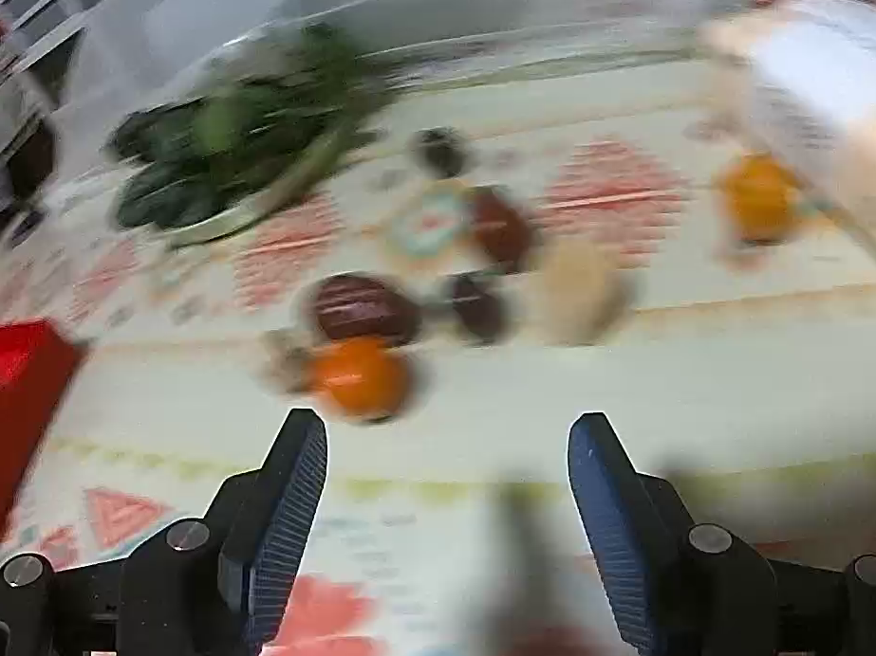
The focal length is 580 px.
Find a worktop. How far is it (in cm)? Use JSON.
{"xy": [643, 377], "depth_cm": 19.7}
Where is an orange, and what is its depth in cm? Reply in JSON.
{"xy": [359, 377], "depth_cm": 21.3}
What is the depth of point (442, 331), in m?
0.246
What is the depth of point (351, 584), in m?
0.178
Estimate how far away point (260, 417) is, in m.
0.246
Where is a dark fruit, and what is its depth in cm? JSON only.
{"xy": [363, 308], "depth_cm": 23.6}
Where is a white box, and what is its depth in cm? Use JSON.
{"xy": [871, 112], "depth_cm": 16.6}
